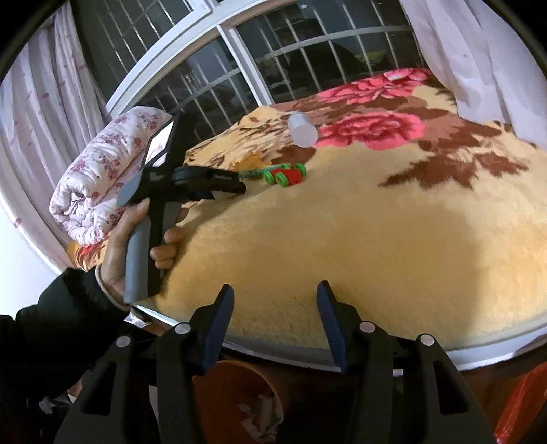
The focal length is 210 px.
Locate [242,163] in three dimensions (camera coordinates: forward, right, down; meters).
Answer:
(0.351, -0.057, -0.130)

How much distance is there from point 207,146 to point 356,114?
523mm

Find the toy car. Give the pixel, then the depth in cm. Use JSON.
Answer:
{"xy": [285, 174], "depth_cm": 26.3}

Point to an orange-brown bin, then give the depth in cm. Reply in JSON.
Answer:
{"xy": [238, 403], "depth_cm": 43.0}

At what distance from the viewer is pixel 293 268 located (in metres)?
0.149

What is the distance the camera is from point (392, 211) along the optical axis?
0.142m

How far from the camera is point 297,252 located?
0.514ft

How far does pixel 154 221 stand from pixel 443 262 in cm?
24.8

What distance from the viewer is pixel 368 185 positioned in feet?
0.606

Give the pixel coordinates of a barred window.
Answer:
[273, 54]

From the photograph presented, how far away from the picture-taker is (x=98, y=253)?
396 millimetres

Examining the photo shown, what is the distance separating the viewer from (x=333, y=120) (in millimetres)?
394

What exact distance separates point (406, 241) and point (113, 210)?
748 mm

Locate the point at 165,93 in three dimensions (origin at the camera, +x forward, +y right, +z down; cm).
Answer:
(78.2, -56.0, -73.9)

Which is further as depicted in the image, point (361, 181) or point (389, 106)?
point (389, 106)

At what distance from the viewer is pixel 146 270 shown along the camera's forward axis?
0.597ft

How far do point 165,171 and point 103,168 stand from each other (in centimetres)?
57.3

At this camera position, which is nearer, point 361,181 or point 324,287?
point 324,287

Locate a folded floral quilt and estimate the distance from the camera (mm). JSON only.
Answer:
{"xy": [99, 177], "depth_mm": 480}

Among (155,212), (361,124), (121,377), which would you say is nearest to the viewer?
(121,377)

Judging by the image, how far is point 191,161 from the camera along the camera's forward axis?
24.46 inches
